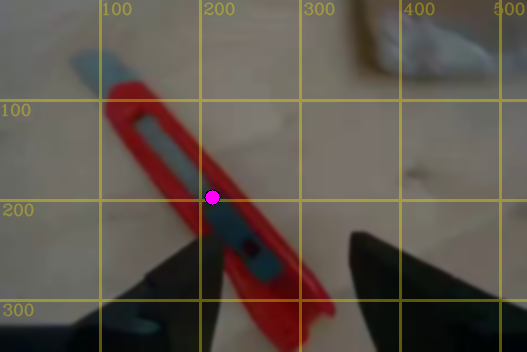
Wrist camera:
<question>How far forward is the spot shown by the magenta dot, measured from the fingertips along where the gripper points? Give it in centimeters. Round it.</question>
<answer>6</answer>
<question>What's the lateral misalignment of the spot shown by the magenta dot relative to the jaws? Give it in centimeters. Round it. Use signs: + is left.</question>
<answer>3</answer>
